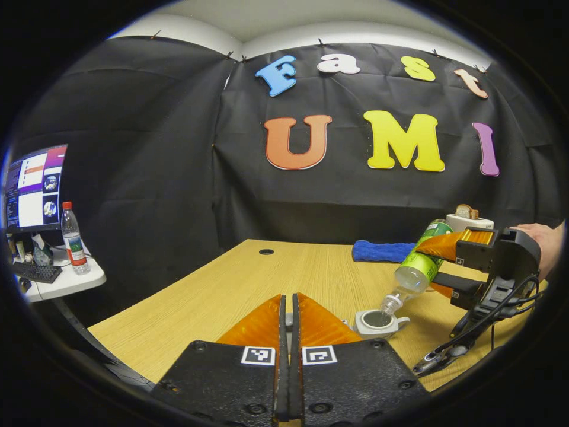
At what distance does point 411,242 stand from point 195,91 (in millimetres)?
1316

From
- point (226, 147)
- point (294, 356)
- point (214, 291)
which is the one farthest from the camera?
point (226, 147)

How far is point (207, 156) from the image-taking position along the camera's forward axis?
86.6 centimetres

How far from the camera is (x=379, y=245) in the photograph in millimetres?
621

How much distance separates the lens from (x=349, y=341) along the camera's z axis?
7.4 centimetres

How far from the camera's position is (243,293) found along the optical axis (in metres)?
0.368

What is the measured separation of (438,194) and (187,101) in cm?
123.8

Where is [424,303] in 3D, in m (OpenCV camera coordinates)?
(0.282, 0.205, 0.262)

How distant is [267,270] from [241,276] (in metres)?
0.078

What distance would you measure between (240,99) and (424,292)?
1.210m

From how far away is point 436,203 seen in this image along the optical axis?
0.579 meters

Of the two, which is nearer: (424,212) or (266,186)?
(424,212)

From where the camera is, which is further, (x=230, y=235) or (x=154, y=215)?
(x=230, y=235)

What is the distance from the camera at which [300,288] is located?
395 mm

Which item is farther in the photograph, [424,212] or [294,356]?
[424,212]

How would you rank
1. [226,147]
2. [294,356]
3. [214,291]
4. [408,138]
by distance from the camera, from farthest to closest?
1. [226,147]
2. [408,138]
3. [214,291]
4. [294,356]

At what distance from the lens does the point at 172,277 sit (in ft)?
2.408

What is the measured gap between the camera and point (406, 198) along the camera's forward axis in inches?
24.76

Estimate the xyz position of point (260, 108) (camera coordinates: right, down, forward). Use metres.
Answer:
(-0.128, -0.629, 0.852)

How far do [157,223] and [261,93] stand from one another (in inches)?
35.77

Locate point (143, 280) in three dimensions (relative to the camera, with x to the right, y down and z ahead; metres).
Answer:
(-0.619, 0.327, 0.612)

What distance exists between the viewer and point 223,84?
85.4cm

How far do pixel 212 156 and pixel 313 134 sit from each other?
0.517m
